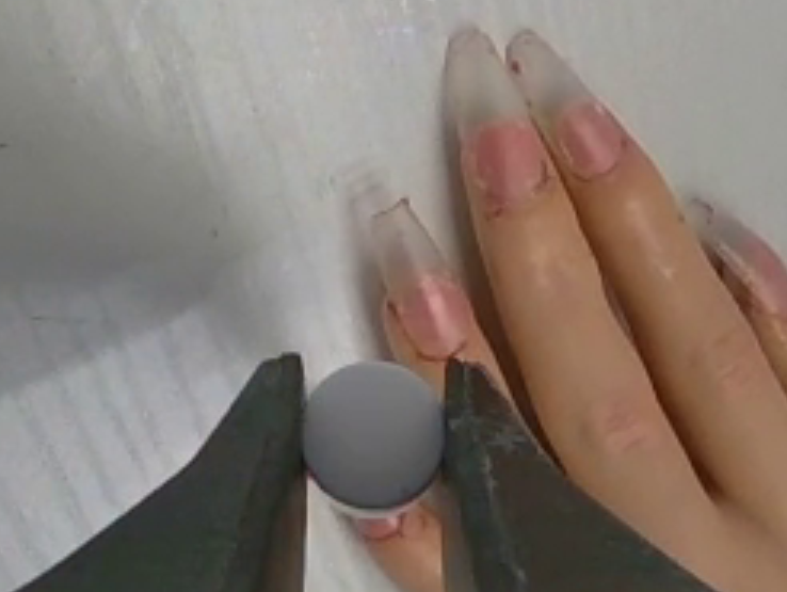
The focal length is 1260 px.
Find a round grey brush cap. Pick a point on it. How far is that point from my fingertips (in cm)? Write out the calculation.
Where the fingertips would meet: at (378, 388), depth ≈ 14.9 cm
Round grey brush cap: at (372, 414), depth ≈ 13.0 cm
Forward = object depth - fingertip depth = 13.0 - 14.9 = -1.9 cm
Right of the fingertips ≈ 0.0 cm
Down from the fingertips ≈ 0.0 cm
Straight-line distance = √(forward² + right² + down²) = √((-1.9)² + 0.0² + 0.0²) = 1.9 cm
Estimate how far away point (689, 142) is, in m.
0.20
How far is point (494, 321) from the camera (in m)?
0.19
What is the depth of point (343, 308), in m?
0.17
